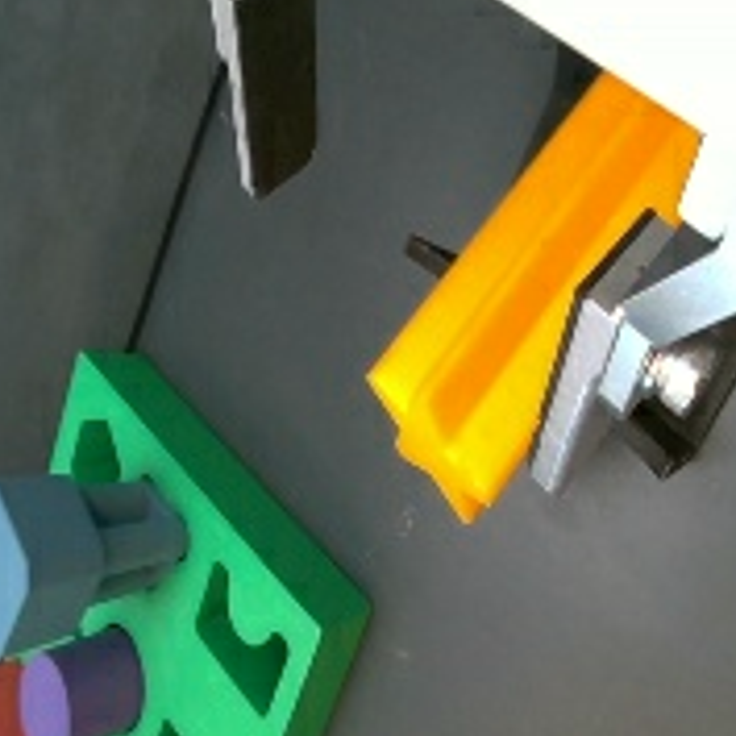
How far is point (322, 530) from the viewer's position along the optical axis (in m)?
0.383

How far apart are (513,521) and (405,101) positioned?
6.99 inches

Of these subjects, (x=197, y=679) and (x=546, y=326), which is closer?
(x=546, y=326)

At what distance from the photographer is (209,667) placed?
0.361 m

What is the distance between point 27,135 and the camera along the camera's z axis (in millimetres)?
417

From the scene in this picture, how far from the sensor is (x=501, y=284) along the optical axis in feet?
0.694

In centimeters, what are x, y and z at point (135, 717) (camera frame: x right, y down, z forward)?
(-14.4, 16.2, 39.1)

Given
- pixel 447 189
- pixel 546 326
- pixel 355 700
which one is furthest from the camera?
pixel 355 700

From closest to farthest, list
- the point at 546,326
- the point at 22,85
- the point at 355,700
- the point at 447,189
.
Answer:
the point at 546,326 → the point at 447,189 → the point at 355,700 → the point at 22,85

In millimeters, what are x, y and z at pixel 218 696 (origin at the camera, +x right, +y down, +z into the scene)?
(-84, 139, 358)

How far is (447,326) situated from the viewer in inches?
8.80

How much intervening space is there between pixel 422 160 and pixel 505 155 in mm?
47

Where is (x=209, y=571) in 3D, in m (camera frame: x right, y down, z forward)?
(-0.089, 0.087, 0.363)

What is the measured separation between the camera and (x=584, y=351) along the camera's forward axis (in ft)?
0.361

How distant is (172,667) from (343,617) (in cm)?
11.5

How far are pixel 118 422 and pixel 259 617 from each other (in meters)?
0.141

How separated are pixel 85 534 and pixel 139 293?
0.177 m

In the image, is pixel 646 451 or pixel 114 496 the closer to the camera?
pixel 646 451

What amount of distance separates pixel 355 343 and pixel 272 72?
0.226m

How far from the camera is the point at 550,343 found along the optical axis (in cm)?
21.6

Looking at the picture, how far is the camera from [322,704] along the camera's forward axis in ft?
1.173

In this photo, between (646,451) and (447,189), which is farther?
(447,189)

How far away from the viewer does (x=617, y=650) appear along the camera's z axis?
0.293 meters
